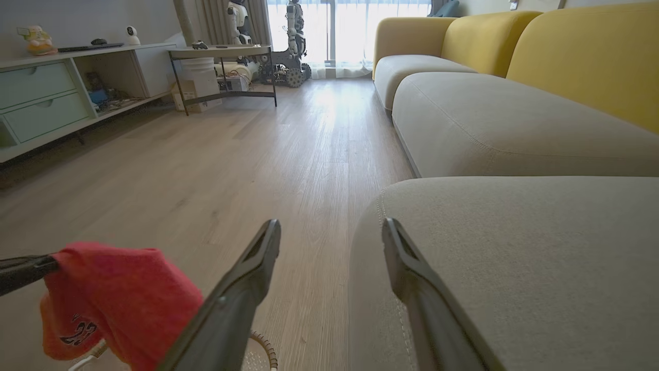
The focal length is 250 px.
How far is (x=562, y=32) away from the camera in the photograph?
101.4 cm

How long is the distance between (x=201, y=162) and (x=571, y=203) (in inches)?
55.20

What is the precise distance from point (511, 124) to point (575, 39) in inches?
28.54

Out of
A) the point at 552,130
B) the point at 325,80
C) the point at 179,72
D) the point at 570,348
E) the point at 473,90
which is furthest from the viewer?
the point at 325,80

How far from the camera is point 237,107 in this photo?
2.29m

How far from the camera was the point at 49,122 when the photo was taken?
125.3 cm

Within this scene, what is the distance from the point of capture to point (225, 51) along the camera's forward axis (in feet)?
6.11

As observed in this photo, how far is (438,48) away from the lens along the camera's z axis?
2387 millimetres

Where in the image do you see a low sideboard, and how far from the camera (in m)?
[46, 98], 1.223 m

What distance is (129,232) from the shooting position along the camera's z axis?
2.848 feet

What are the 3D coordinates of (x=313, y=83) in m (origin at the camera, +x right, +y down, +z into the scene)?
(-0.190, -1.305, 3.273)

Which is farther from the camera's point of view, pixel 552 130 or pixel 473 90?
pixel 473 90

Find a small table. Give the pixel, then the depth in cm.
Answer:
(211, 53), 187.0 cm

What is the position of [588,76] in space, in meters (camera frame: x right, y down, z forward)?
(0.930, -0.389, 0.876)

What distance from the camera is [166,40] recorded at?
2.48 m

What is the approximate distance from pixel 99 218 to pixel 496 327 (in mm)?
1231

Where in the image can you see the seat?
[515, 247]

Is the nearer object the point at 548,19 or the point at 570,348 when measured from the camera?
the point at 570,348

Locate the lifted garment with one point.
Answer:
(118, 298)

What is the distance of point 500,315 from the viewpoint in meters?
0.21

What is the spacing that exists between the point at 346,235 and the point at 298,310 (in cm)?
29.1
